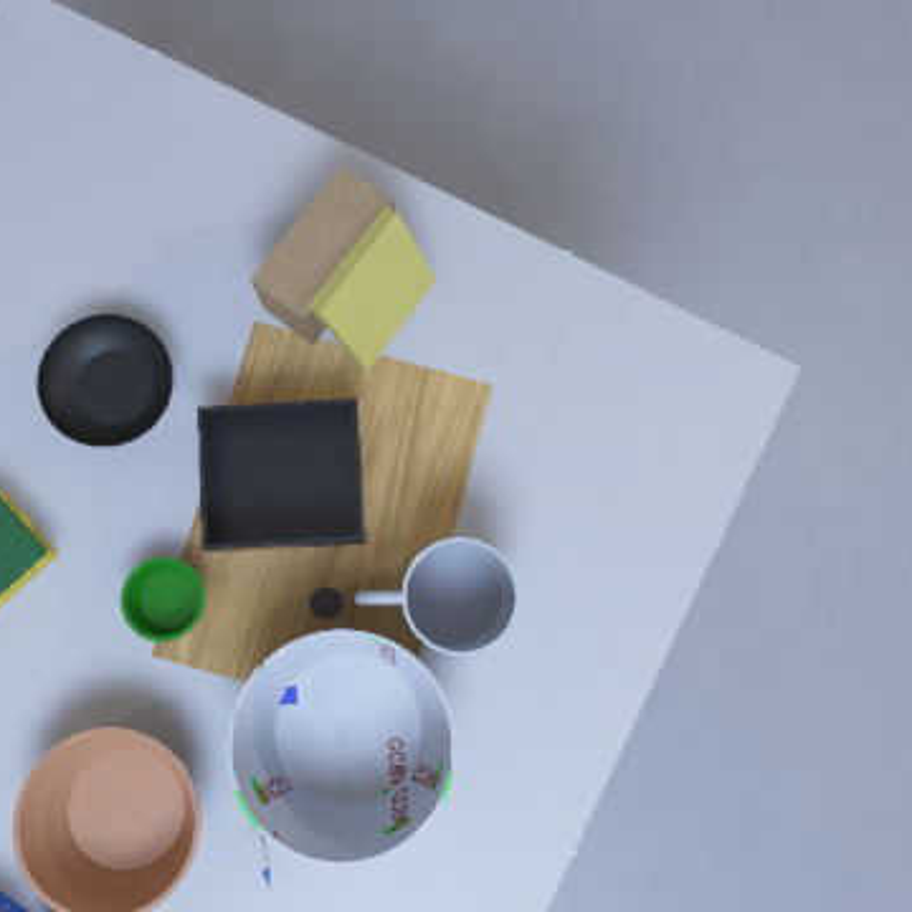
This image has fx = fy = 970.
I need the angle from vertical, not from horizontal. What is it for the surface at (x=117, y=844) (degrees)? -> 90 degrees
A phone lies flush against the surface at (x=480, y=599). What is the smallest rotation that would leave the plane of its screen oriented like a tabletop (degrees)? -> 0 degrees
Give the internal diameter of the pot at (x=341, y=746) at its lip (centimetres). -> 15.6 cm
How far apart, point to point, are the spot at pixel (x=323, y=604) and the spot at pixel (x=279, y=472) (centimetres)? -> 11.8 cm
